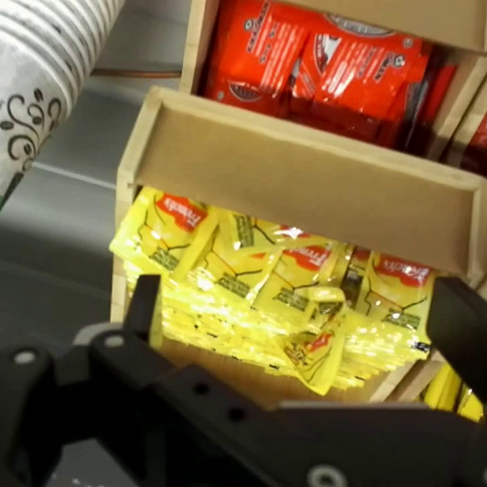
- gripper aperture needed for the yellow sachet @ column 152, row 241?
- 3.3 centimetres.
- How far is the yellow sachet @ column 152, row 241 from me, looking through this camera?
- 23.6 centimetres.
